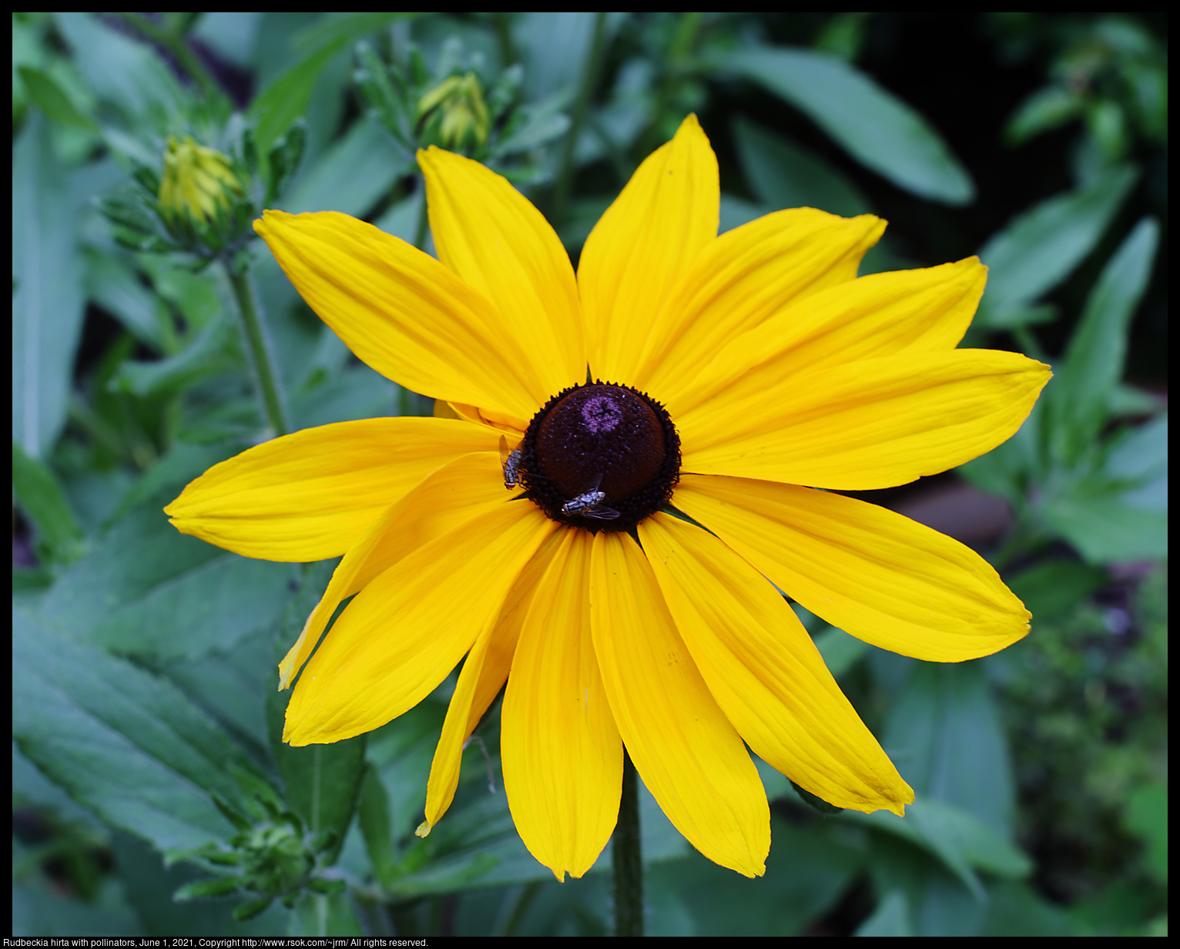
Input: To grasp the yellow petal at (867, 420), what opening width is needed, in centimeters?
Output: roughly 1.2 cm
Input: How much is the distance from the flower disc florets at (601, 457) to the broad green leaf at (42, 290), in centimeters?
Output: roughly 14.4 cm
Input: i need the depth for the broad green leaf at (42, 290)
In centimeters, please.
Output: roughly 24.1 cm
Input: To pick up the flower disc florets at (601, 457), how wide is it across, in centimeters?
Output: roughly 1.6 cm
